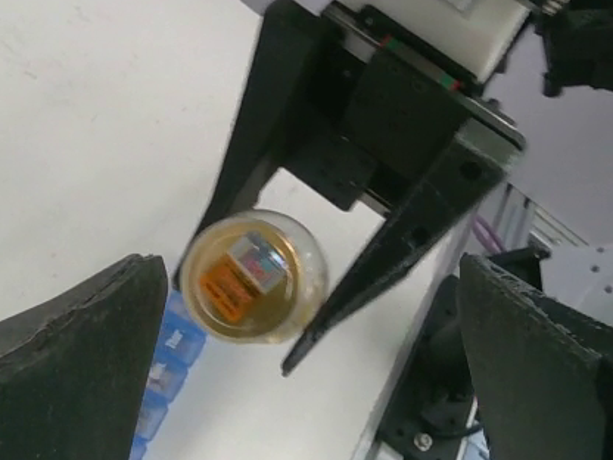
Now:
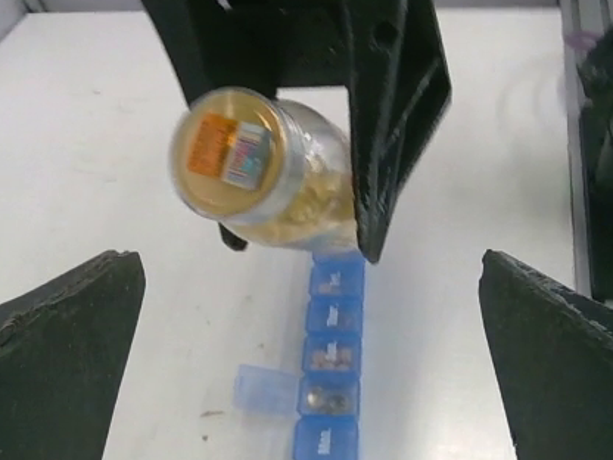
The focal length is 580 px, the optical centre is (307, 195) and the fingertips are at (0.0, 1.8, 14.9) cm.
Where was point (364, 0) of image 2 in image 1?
[424, 206]
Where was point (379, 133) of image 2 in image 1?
[362, 294]
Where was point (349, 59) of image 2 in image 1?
[381, 229]
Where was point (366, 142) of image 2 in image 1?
[348, 295]
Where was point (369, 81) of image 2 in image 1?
[382, 257]
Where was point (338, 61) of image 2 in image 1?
[350, 190]
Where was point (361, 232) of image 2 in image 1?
[294, 353]
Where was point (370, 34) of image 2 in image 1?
[409, 229]
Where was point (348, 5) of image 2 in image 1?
[411, 200]
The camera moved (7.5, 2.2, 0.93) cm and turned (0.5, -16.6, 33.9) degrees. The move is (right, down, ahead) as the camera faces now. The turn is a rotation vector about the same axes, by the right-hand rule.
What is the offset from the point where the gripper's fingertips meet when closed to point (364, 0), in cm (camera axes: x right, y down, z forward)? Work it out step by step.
In image 1: (424, 206)
Lens distortion: small
Without the rotation = (424, 206) rotated by (-0.5, 16.6, -33.9) degrees = (590, 86)
Disparity in x = 590 − 364 = 226 px
Pixels from centre = 590 − 307 = 283 px
Depth = (focal length × move right − pixels from centre × move ahead) ÷ disparity = (580 × 7.5 − 283 × 0.93) ÷ 226 = (4350 − 263.19) ÷ 226 = 4086.81 ÷ 226 = 18.1 cm
Right of the camera = (x − centre x) × depth ÷ focal length = (364 − 307) × 18.1 ÷ 580 = 1.8 cm
Down from the camera = (y − centre y) × depth ÷ focal length = (0 − 195) × 18.1 ÷ 580 = -6.1 cm
From the fingertips = (right, down, depth) − fingertips = (1.8, -6.1, 18.1) − (0.0, 1.8, 14.9) = (1.8, -7.9, 3.2) cm
Between the fingers? no
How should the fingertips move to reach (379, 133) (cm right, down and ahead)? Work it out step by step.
In image 1: (362, 294)
Lens distortion: small
Without the rotation = (362, 294) rotated by (-0.5, 16.6, -33.9) degrees = (585, 205)
Disparity in x = 585 − 379 = 206 px
Pixels from centre = 585 − 307 = 278 px
Depth = (focal length × move right − pixels from centre × move ahead) ÷ disparity = (580 × 7.5 − 278 × 0.93) ÷ 206 = (4350 − 258.54) ÷ 206 = 4091.46 ÷ 206 = 19.9 cm
Right of the camera = (x − centre x) × depth ÷ focal length = (379 − 307) × 19.9 ÷ 580 = 2.5 cm
Down from the camera = (y − centre y) × depth ÷ focal length = (133 − 195) × 19.9 ÷ 580 = -2.1 cm
From the fingertips = (right, down, depth) − fingertips = (2.5, -2.1, 19.9) − (0.0, 1.8, 14.9) = (2.5, -3.9, 5.0) cm
Between the fingers? no
